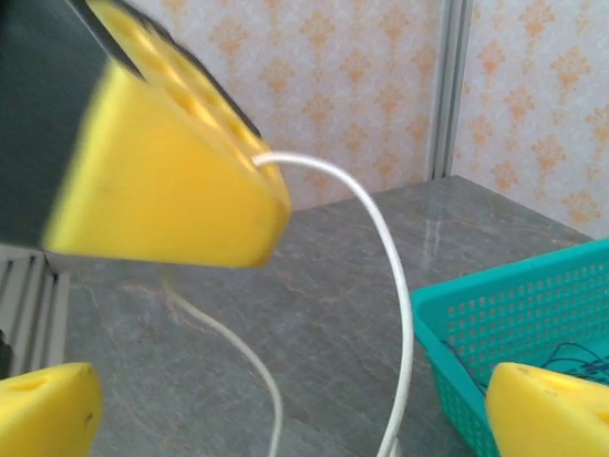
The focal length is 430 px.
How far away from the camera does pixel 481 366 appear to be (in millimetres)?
391

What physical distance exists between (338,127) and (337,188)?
11.3 centimetres

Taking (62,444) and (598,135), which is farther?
(598,135)

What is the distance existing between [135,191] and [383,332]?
1.410ft

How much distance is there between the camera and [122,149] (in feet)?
0.232

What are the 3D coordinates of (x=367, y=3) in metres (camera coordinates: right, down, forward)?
(0.099, -0.356, 0.679)

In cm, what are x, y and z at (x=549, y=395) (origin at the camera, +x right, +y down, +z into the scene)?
(4.3, 2.9, 7.6)

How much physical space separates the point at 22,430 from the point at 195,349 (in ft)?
1.334

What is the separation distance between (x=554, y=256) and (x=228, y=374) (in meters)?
0.325

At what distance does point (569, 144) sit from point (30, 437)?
28.30 inches

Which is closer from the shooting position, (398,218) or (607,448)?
(607,448)

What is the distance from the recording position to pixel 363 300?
1.705ft

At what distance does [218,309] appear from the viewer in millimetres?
515

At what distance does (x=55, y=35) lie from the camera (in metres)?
0.075

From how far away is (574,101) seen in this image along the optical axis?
1.990ft

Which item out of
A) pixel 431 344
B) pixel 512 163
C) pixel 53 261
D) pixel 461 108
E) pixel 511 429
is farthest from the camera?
pixel 461 108

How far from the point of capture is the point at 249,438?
36.4cm

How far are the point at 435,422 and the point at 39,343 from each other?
422 millimetres

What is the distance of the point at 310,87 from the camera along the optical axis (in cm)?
70.3

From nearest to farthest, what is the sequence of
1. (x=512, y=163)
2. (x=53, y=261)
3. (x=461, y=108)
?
(x=53, y=261) → (x=512, y=163) → (x=461, y=108)

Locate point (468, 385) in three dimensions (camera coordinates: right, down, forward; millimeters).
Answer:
(103, 99, 274)

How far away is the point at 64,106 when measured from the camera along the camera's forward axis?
74 millimetres

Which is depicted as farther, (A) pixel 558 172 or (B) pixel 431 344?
(A) pixel 558 172
